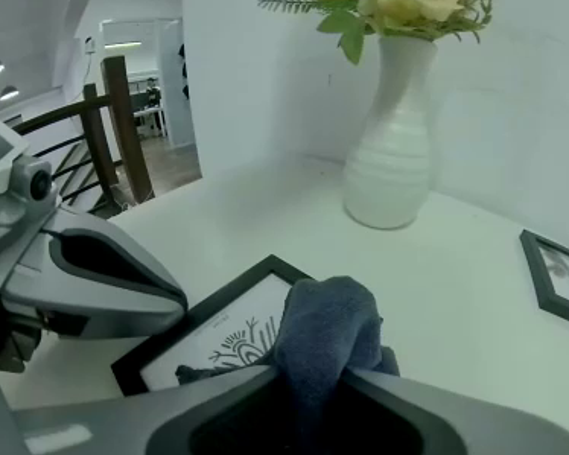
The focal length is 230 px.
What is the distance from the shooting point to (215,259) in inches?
8.83

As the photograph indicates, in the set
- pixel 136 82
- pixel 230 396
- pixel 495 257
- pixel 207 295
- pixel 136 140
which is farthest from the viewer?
pixel 136 82

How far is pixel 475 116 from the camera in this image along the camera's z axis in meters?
0.273

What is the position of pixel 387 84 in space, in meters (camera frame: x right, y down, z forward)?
(0.095, -0.142, 0.196)

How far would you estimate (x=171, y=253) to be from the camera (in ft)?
0.770

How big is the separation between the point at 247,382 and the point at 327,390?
0.035 metres

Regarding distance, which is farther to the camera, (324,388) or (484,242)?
(484,242)

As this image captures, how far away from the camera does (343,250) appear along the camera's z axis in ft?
0.750

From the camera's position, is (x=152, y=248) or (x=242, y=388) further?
(x=152, y=248)

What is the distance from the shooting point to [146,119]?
14.280 ft

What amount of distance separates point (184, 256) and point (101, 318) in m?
0.129

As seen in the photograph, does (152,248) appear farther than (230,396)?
Yes

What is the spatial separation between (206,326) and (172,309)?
0.029 meters

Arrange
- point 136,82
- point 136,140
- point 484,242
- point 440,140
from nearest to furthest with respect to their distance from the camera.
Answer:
point 484,242
point 440,140
point 136,140
point 136,82

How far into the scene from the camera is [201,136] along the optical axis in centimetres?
77.5

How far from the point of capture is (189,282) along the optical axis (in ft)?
0.647

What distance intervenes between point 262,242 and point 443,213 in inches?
10.29

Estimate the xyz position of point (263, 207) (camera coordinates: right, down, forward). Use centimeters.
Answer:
(-2.8, -2.7, 31.3)

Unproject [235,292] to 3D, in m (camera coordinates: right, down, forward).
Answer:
(-0.039, 0.050, 0.172)

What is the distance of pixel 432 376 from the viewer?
0.111m

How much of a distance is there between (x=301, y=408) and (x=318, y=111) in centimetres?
49.8

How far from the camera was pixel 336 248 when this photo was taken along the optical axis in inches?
9.12

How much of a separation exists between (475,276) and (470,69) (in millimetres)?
312
